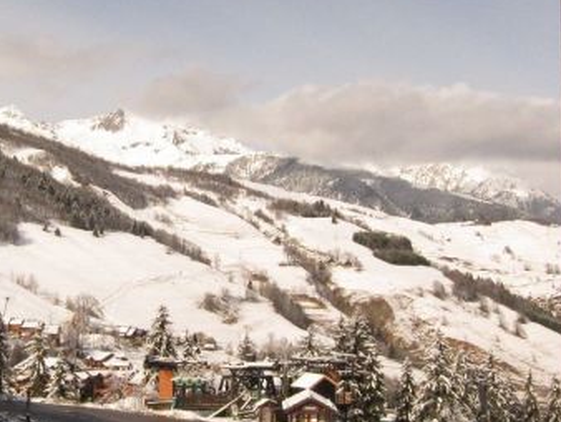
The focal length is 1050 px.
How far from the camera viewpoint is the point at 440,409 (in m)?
74.4

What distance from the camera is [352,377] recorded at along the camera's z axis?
233ft

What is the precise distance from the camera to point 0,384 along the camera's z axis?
237 ft

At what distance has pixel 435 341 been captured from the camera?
80.8 m

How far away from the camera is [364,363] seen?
2805 inches

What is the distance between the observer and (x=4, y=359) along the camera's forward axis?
7375 cm

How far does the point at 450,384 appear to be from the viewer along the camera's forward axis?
7491cm
